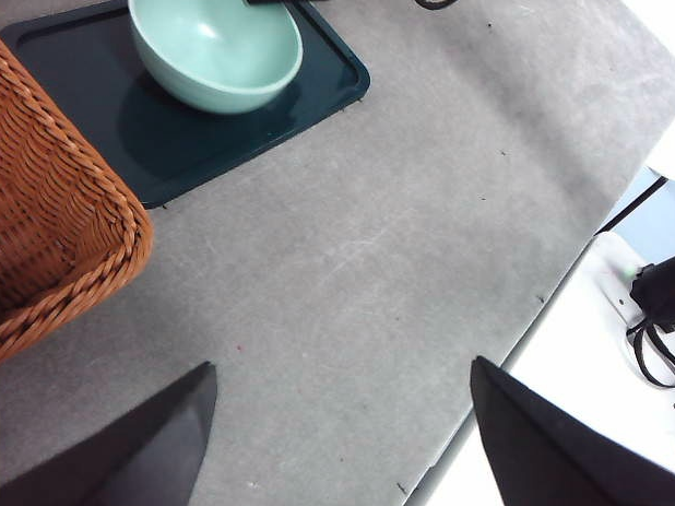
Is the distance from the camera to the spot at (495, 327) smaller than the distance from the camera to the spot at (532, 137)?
yes
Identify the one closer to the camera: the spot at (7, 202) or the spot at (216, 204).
spot at (7, 202)
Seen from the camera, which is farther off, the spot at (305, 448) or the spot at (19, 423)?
spot at (305, 448)
